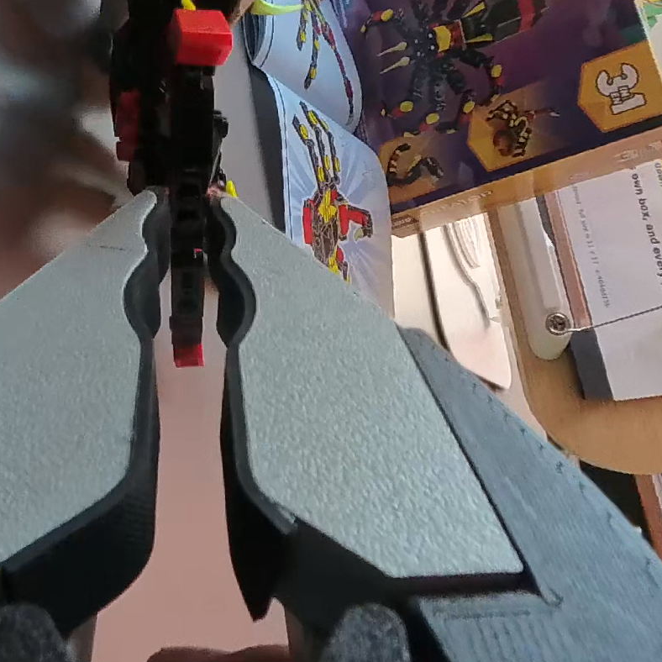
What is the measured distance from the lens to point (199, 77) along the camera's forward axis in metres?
0.128

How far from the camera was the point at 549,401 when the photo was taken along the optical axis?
386mm

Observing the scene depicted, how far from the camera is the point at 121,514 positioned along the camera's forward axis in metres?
0.069

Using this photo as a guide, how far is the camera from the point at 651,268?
397mm

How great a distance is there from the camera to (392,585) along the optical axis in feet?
0.226

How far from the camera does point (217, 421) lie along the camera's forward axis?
8.12 inches

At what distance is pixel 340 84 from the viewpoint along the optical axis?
0.342 metres

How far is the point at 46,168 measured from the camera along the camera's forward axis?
0.158m

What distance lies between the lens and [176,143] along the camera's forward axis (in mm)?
131
